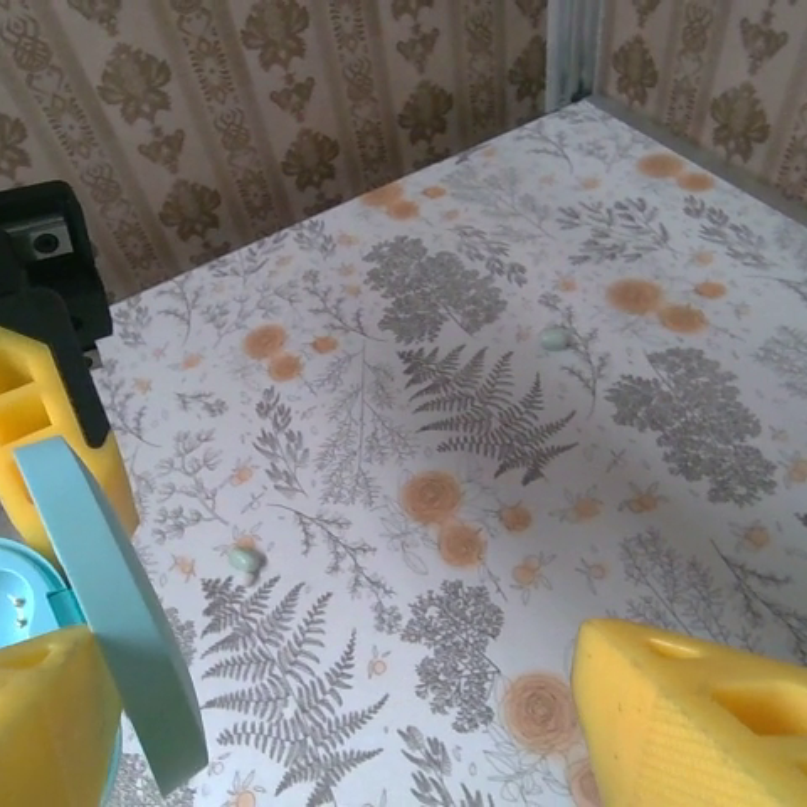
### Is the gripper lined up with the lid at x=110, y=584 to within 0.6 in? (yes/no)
no

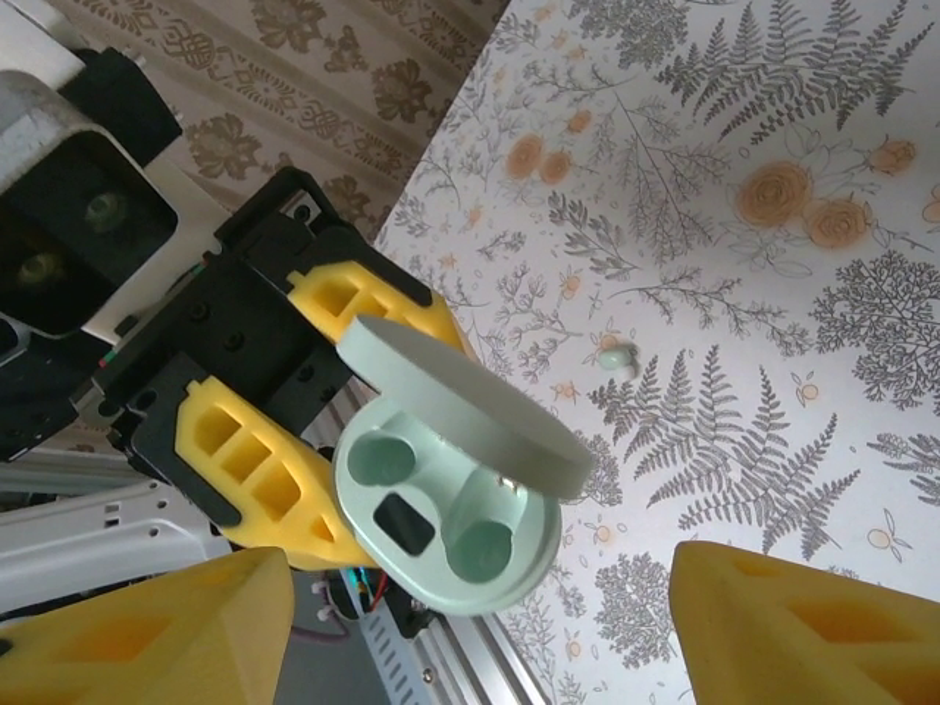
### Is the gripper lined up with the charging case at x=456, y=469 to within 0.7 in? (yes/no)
yes

